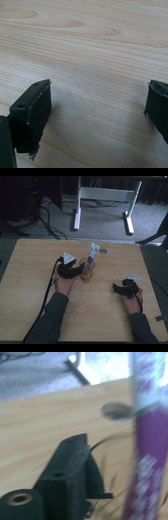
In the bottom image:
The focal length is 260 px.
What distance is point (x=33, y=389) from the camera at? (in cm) I'd estimate 153.2 centimetres.
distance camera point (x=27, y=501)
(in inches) Approximately 2.8 inches.
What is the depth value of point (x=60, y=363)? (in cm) The depth is 180.2 centimetres.
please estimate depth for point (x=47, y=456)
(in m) Roughly 0.299 metres.
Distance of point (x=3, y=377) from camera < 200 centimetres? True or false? true
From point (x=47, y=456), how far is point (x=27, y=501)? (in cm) Close to 23.0 centimetres.
